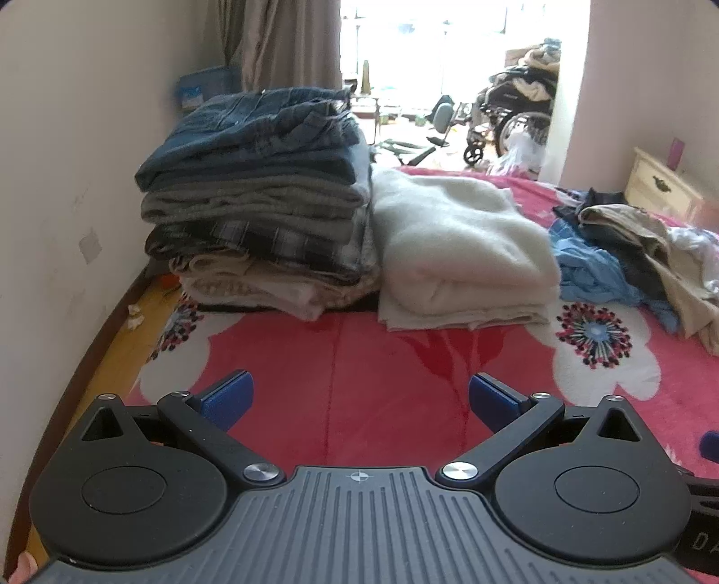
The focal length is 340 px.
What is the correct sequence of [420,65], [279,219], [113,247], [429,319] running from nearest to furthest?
1. [279,219]
2. [429,319]
3. [113,247]
4. [420,65]

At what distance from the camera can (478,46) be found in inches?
91.62

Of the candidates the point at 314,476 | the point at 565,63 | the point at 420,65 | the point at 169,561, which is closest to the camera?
the point at 169,561

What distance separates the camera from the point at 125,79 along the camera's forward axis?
0.804 metres

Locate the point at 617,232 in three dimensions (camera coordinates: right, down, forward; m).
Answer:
(0.439, -0.112, 0.461)

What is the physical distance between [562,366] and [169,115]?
5.170ft

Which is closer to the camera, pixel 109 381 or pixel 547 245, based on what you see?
pixel 547 245

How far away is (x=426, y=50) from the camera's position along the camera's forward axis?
2.421 m

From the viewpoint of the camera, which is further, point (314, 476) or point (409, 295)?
point (409, 295)

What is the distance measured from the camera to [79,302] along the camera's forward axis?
82.0 centimetres

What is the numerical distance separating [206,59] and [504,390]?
1745mm

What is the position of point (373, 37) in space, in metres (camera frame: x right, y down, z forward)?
(0.090, -2.302, 2.367)

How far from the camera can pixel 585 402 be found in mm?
311

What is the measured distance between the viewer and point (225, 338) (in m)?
0.376

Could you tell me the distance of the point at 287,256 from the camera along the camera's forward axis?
32.7cm

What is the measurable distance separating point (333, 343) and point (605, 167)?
182.2 cm

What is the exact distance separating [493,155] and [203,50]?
183.0 centimetres

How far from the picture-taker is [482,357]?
1.190 feet

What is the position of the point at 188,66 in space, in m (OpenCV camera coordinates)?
(-0.798, -1.057, 1.137)

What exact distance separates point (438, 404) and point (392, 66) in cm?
312.7

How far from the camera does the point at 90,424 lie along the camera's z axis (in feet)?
0.220

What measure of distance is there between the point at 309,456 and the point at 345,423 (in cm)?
4.6

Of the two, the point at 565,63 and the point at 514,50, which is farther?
the point at 514,50
